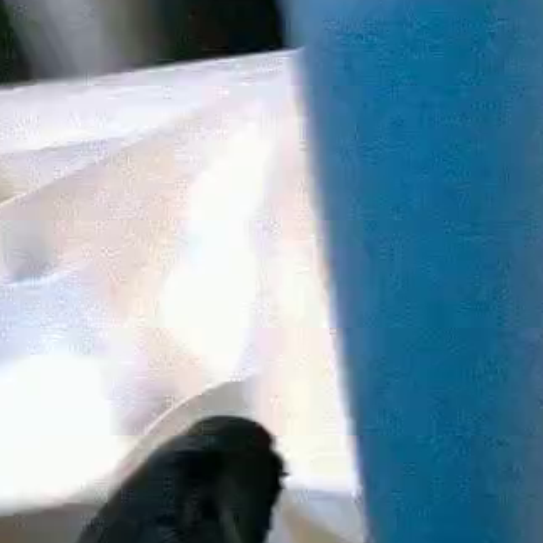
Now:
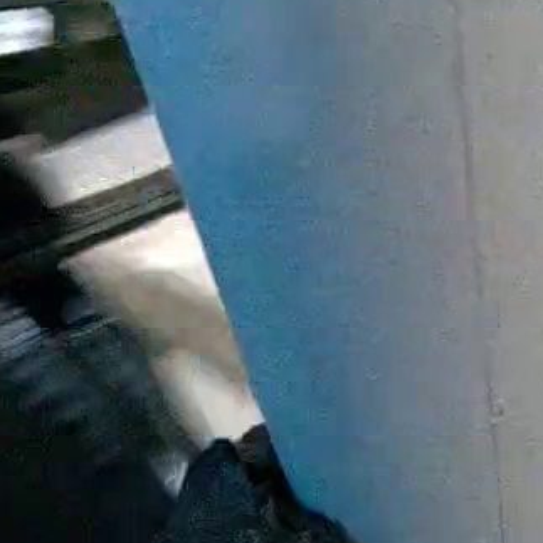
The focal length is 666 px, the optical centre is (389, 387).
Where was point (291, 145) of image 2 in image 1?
moved
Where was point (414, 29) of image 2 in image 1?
moved
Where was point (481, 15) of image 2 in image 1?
moved
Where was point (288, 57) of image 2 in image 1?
moved
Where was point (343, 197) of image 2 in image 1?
moved
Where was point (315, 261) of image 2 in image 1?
moved
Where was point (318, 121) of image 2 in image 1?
moved
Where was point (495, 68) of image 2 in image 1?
moved
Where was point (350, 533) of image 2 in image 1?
moved
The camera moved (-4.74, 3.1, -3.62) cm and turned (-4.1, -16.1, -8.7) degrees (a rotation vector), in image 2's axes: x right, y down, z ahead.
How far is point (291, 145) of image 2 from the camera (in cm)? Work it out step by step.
In image 1: it moved, so can't triangulate
Depth ≈ 5.3 cm
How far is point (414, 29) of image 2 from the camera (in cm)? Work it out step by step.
In image 1: it moved, so can't triangulate
Depth ≈ 4.8 cm
